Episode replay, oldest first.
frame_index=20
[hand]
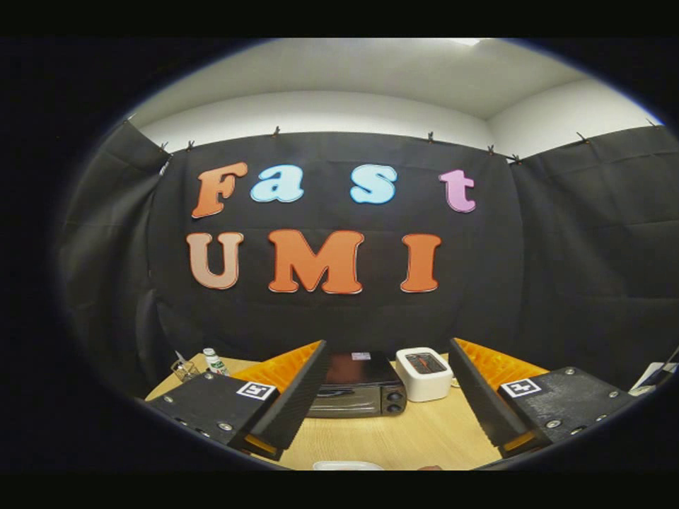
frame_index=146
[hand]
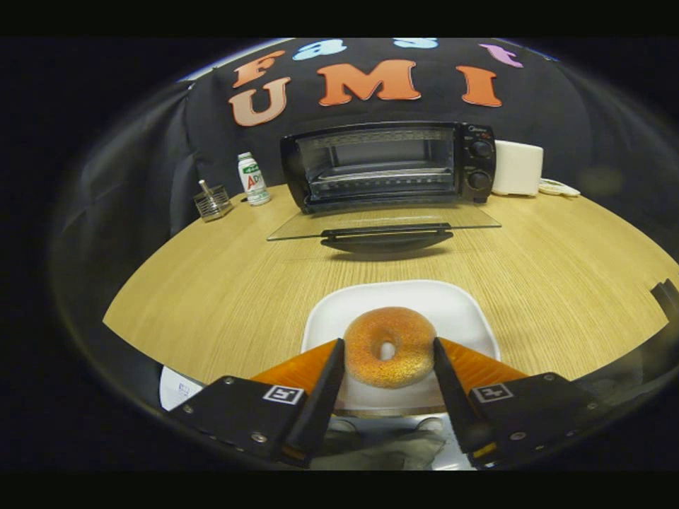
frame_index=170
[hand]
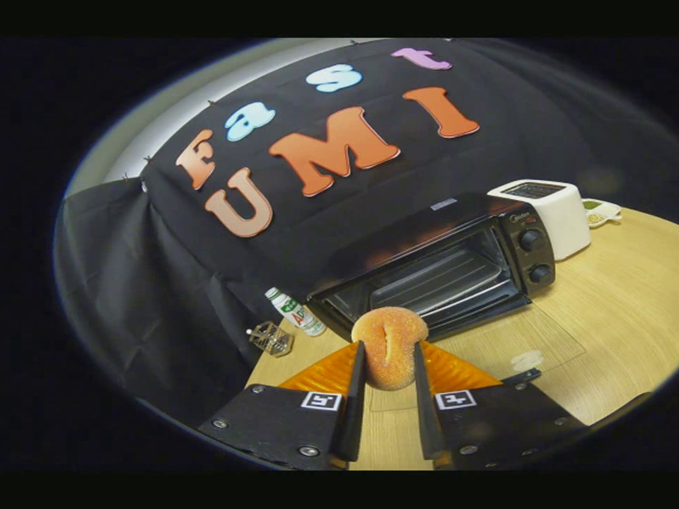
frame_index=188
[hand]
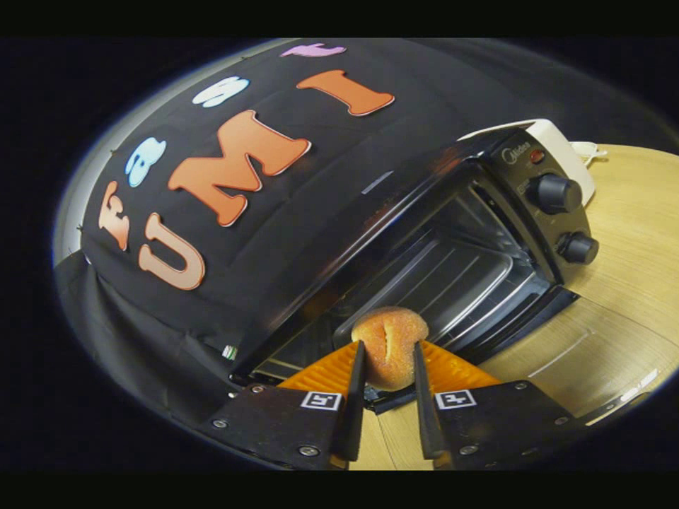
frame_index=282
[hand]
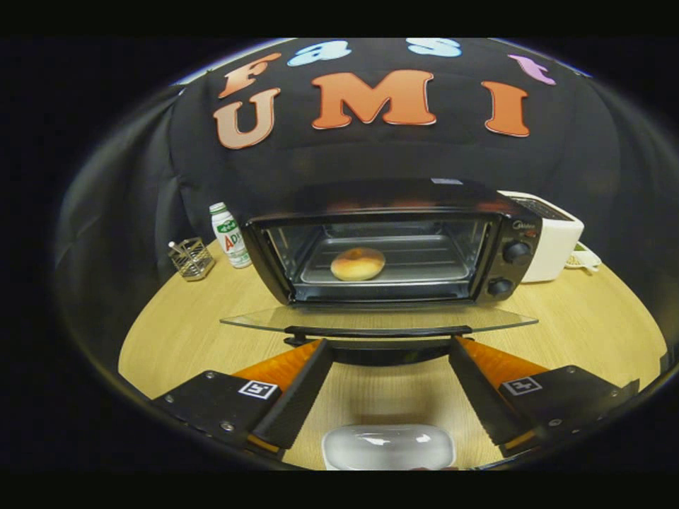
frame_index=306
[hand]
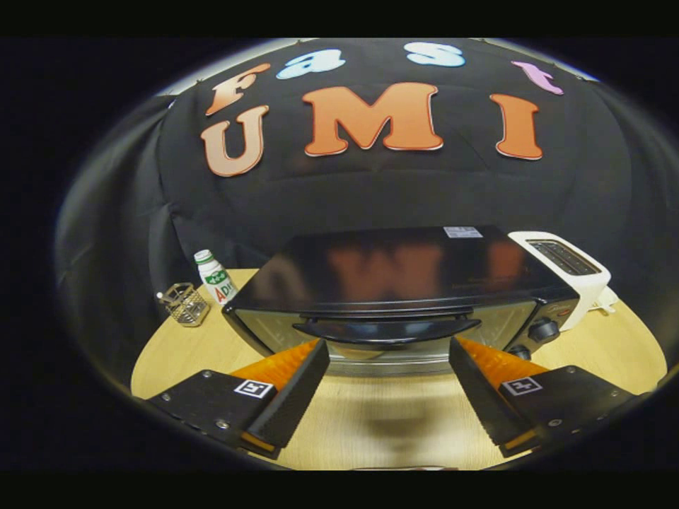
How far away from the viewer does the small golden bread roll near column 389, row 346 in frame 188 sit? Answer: 5.3 inches
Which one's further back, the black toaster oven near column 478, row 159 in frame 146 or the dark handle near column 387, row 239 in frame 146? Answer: the black toaster oven
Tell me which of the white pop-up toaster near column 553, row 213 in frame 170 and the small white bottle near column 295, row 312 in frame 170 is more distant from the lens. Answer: the small white bottle
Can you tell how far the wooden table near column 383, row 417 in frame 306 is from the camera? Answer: 8.8 inches
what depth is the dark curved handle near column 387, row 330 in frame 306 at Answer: 6.6 inches
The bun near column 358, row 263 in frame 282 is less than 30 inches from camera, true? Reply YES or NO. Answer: YES
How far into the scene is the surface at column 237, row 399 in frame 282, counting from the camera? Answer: 2.7 inches
